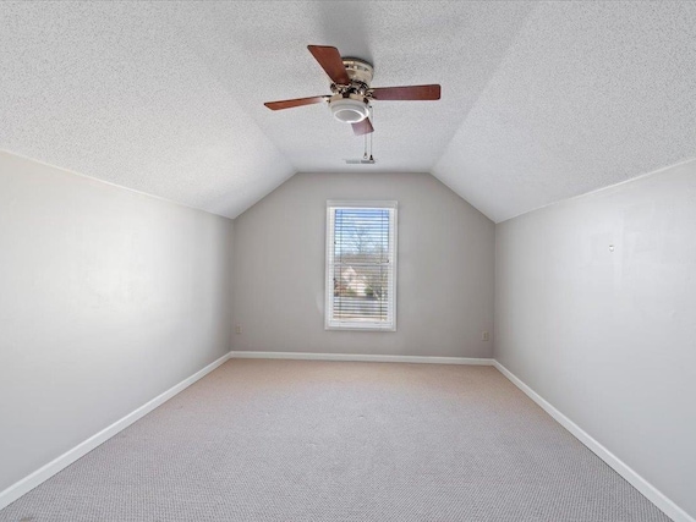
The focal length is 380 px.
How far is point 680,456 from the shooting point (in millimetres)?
1928

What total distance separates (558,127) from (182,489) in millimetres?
3168

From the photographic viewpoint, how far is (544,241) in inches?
141

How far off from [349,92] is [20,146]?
1.82 meters

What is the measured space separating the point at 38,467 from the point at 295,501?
60.8 inches

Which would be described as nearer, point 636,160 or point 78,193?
point 636,160

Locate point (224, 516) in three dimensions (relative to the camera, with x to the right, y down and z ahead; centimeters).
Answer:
(-64, 134, 204)

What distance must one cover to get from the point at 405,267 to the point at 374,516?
3.29 metres

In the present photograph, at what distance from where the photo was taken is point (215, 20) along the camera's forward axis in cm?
195

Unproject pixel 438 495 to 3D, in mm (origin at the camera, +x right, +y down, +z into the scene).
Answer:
(526, 1355, 2191)

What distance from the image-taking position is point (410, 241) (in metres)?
5.00

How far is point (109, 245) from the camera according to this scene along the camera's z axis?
9.61ft

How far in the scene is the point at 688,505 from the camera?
1872 mm

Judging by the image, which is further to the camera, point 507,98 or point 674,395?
point 507,98

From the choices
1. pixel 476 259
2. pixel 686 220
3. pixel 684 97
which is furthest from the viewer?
pixel 476 259

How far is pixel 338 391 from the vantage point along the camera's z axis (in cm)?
391

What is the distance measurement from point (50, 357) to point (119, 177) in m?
1.30

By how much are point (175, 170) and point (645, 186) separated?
340cm

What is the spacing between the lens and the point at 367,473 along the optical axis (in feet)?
7.97

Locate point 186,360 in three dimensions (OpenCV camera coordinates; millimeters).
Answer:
(-1689, 1042, 4101)

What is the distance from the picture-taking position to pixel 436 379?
4.29 meters

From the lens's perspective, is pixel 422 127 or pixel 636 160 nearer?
pixel 636 160

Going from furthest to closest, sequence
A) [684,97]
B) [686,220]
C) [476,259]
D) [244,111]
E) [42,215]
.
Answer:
[476,259] > [244,111] > [42,215] > [686,220] > [684,97]
